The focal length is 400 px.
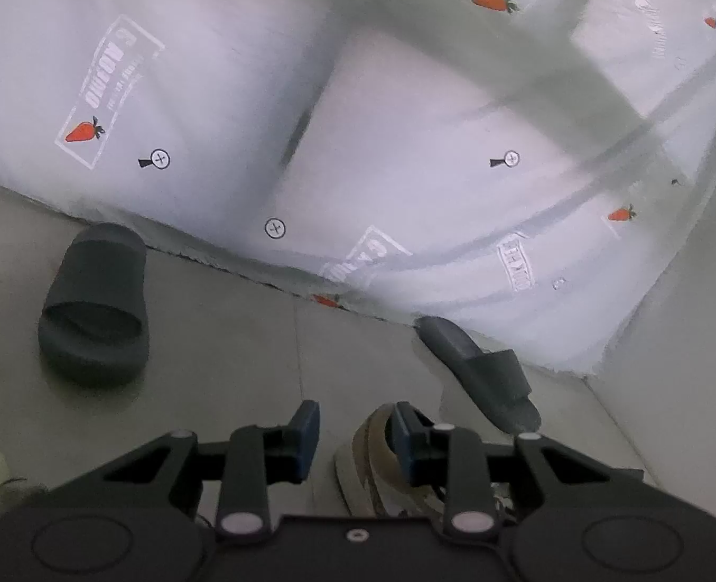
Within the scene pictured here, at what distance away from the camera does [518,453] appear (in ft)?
0.27

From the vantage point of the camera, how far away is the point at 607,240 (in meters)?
0.65

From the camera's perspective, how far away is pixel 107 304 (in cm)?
28.8

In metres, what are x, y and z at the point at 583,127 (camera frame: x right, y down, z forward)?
(0.362, -0.271, 0.522)

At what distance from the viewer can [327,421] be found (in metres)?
0.39

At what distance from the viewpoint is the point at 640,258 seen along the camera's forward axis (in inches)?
27.00

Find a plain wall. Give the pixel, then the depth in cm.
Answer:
(695, 369), 59.3 cm

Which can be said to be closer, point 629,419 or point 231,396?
point 231,396

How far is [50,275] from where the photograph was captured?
0.34 m

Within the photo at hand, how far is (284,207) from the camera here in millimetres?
523

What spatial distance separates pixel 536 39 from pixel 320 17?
12.10 inches

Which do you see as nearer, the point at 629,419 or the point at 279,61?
the point at 279,61

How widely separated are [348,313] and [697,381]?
744 mm

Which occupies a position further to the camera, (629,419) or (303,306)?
(629,419)

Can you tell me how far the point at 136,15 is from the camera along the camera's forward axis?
340 mm

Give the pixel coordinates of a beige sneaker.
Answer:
(373,464)

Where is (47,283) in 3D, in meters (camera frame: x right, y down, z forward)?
(-0.342, -0.015, 0.334)

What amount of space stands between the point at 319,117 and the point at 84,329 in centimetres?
36.9

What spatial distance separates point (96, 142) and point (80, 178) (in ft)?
0.19
